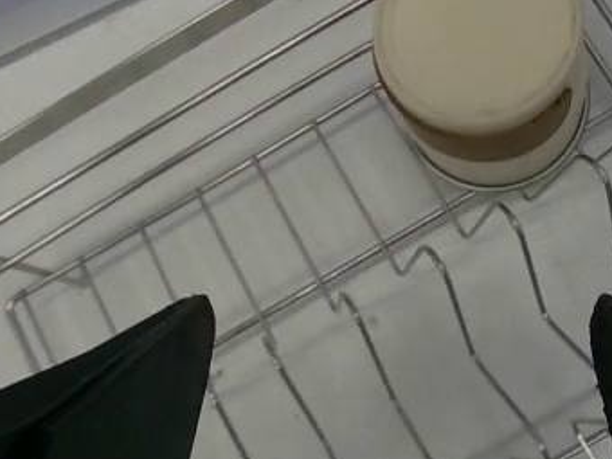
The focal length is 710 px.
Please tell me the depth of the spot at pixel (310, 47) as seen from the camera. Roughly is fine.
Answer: 0.34 metres.
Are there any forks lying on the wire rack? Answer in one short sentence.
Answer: No, there are no forks in view on the rack.
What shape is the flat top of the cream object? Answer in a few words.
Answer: Round, like a disc.
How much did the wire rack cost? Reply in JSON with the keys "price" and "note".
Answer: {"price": null, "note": "The photo doesn't show what the rack cost."}
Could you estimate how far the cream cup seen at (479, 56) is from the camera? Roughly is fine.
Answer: About 0.21 metres from the camera.
